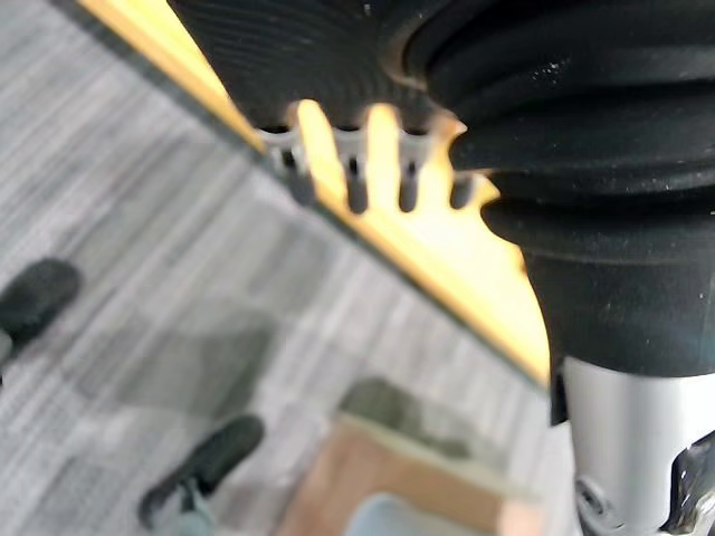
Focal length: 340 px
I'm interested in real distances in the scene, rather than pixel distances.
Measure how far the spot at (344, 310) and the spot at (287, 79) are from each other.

It's about 21.3 inches.

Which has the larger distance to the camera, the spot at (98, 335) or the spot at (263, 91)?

That's the spot at (98, 335).

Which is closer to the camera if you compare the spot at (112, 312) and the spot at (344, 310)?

That's the spot at (112, 312).

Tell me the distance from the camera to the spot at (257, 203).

Close to 21.5 inches.

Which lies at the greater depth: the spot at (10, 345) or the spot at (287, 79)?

The spot at (10, 345) is further away.

